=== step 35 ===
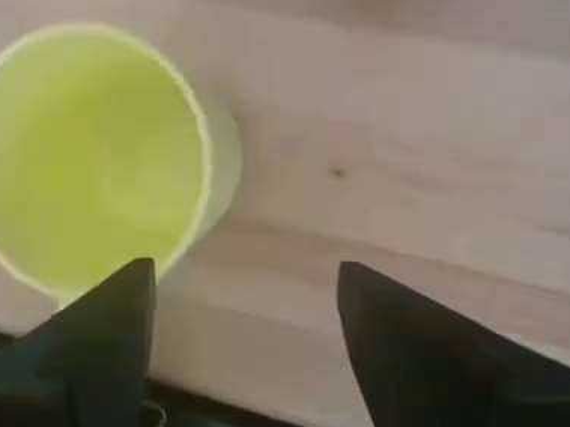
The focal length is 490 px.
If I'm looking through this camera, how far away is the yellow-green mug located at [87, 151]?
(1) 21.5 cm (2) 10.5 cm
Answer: (1)
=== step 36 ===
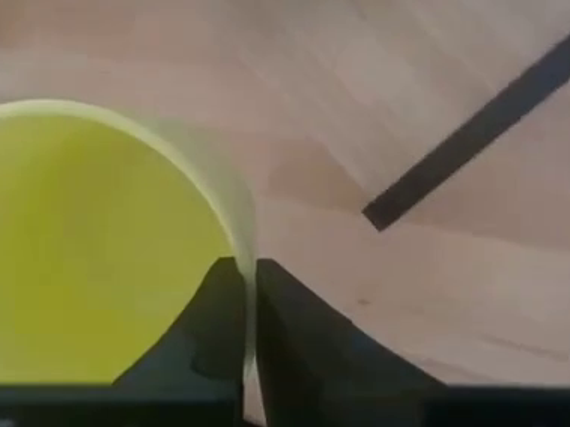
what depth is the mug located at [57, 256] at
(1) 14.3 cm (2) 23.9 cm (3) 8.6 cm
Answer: (1)
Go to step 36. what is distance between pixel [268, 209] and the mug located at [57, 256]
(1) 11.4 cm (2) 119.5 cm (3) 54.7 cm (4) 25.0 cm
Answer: (4)
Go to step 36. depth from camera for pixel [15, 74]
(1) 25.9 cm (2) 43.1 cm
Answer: (2)
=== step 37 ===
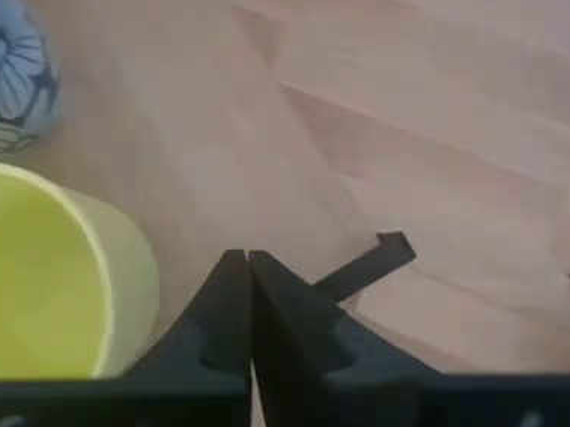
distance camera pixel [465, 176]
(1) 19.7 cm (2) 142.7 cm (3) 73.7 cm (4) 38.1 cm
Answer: (4)
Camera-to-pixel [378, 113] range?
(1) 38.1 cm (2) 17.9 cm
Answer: (1)
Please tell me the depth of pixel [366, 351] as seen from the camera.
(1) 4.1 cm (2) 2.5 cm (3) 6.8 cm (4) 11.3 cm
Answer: (3)
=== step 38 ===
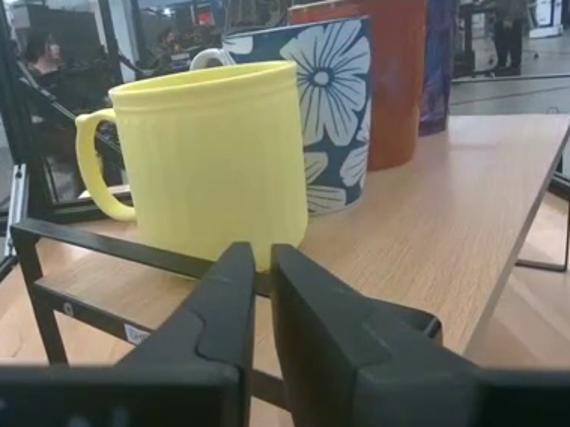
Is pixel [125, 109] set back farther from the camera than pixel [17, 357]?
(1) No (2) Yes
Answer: (1)
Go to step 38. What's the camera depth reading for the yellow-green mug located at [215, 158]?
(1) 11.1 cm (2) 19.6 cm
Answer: (2)
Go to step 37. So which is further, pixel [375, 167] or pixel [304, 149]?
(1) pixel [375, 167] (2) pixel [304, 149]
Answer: (1)
